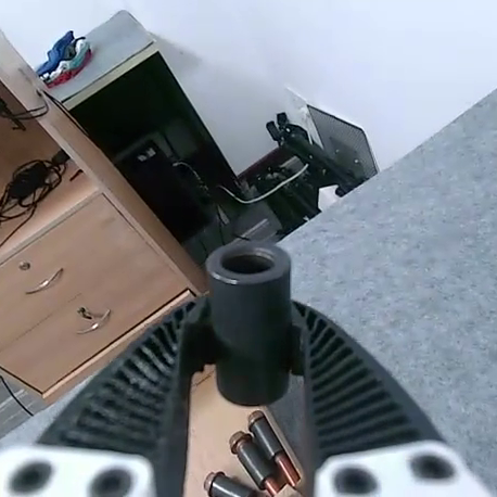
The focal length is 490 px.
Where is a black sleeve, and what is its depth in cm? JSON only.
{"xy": [249, 319], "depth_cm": 11.5}
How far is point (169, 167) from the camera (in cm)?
154.0
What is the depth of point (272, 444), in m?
0.372
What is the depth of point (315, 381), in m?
0.099
